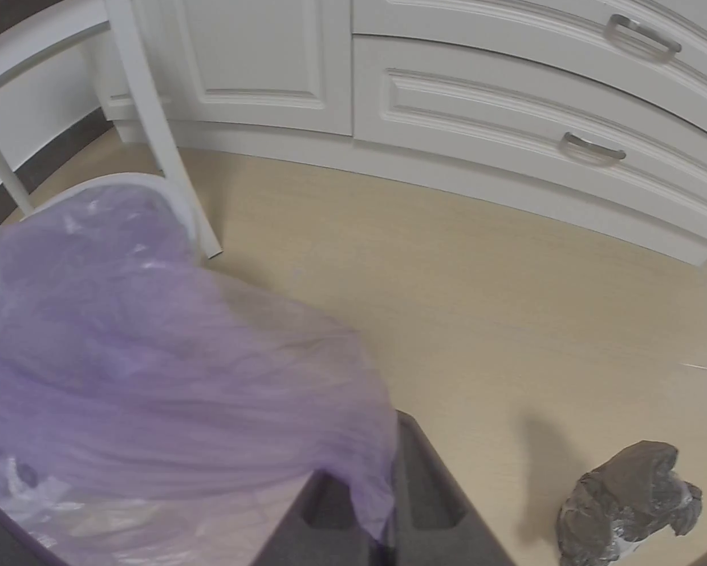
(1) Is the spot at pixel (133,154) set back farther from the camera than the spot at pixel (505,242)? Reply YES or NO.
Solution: YES
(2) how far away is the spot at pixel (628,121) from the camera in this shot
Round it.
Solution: 28 centimeters
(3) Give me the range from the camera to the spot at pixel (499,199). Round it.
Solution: 49 centimeters
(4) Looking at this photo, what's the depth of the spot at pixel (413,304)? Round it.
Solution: 39 centimeters
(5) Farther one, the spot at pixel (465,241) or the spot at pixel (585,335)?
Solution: the spot at pixel (465,241)
